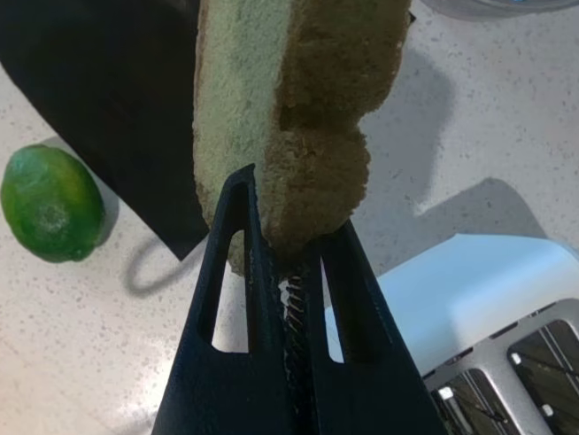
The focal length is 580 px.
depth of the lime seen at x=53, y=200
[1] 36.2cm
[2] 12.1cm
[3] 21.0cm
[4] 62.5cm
1
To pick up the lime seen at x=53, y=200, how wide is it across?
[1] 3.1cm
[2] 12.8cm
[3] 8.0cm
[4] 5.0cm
3
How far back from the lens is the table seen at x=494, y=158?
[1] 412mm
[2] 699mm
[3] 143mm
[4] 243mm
1
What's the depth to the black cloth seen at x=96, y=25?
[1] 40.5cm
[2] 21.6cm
1
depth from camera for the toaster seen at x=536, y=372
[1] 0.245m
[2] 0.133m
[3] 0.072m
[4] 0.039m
1
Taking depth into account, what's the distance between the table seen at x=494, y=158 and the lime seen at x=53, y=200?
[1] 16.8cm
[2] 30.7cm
2
